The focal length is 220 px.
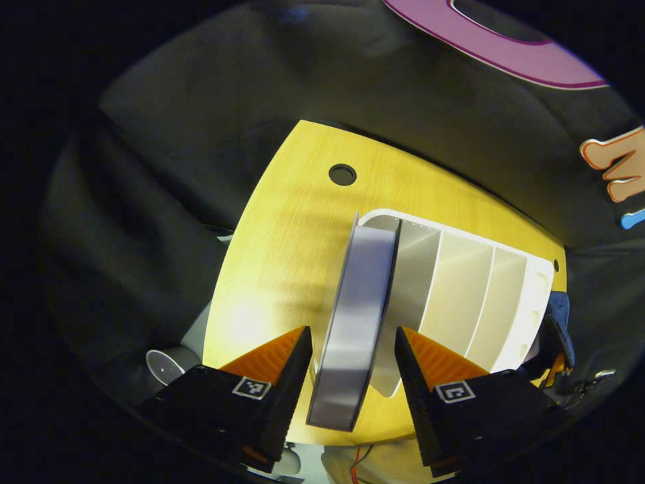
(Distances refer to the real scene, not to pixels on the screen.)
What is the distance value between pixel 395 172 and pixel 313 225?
0.723 feet

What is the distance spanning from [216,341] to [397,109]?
512 millimetres

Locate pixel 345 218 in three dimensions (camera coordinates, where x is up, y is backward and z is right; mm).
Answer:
(46, -361, 38)

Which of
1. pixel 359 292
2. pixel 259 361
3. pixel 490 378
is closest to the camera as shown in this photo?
pixel 490 378

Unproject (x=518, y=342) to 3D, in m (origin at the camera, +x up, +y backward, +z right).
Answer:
(-0.187, -0.198, 0.304)

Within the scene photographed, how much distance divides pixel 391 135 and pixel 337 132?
0.117 m

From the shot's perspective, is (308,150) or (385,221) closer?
(385,221)

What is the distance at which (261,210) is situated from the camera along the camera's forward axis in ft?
1.121

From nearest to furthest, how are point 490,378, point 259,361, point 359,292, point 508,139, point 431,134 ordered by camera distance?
1. point 490,378
2. point 259,361
3. point 359,292
4. point 508,139
5. point 431,134

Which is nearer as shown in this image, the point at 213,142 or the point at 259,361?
the point at 259,361

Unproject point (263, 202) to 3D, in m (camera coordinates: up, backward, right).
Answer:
(0.075, -0.346, -0.101)

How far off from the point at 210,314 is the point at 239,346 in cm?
7.0

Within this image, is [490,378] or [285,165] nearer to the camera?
[490,378]

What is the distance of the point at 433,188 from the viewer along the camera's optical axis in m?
0.416

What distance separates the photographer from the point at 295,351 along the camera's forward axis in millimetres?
112

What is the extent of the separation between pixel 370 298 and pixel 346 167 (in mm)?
328

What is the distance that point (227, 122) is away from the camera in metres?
0.311

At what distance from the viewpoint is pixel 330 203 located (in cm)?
36.4

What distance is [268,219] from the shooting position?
34.0 cm

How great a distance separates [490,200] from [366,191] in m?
0.377

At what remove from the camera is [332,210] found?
0.362m

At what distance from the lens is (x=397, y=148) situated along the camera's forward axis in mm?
425

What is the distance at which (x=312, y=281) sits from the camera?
1.067 ft
